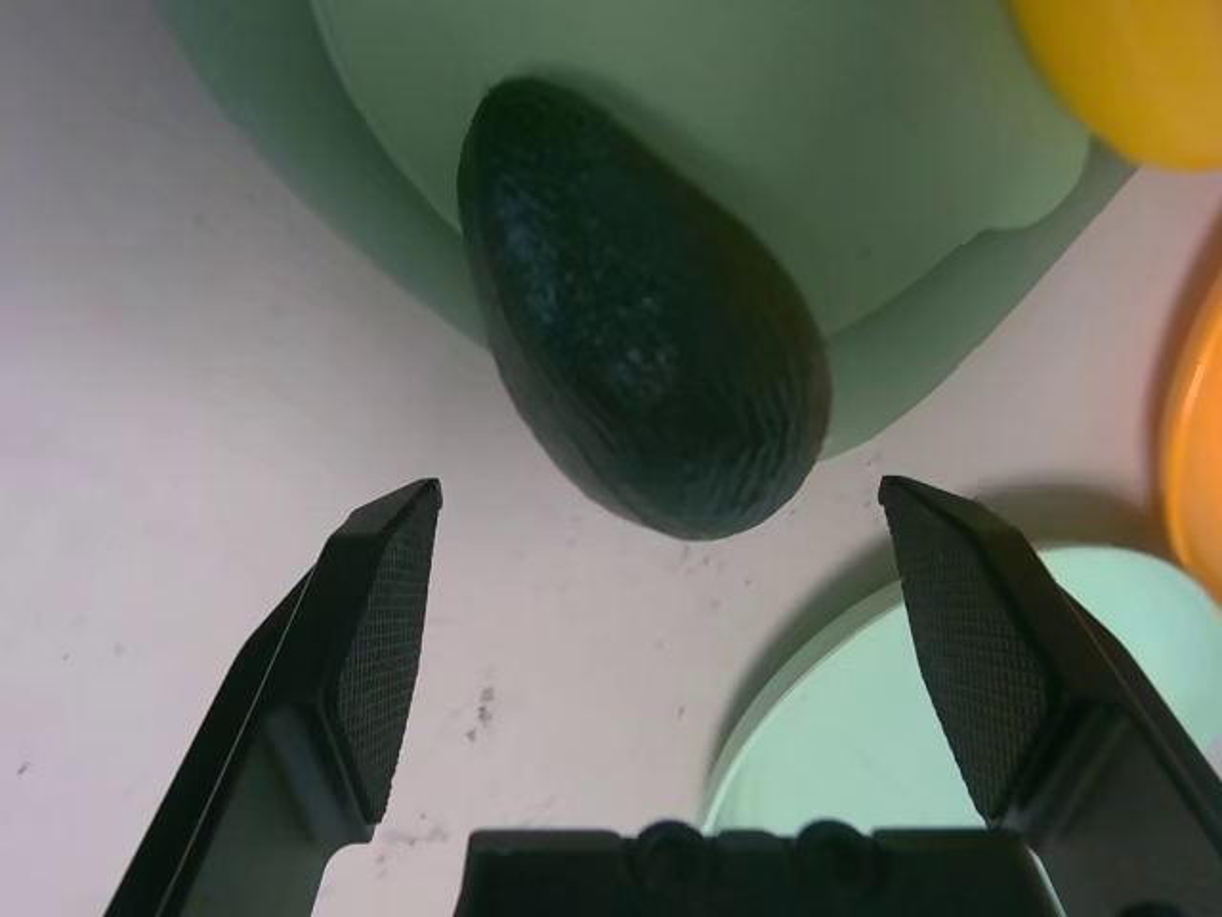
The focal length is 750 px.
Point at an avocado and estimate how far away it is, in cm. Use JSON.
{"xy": [640, 383], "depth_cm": 13.6}
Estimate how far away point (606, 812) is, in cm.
24.5
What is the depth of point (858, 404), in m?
0.205
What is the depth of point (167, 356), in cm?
17.1
